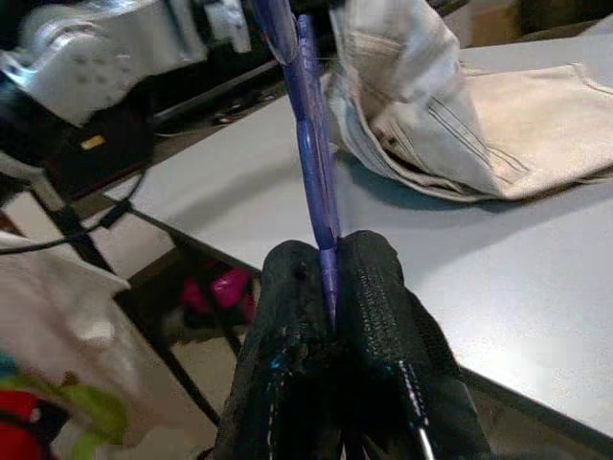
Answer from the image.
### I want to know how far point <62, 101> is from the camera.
254 millimetres

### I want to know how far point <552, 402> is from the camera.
195 millimetres

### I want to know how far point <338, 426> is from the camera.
63 millimetres

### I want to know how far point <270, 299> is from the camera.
70 millimetres

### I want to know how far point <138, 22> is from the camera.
251 millimetres

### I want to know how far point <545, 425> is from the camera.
196 millimetres

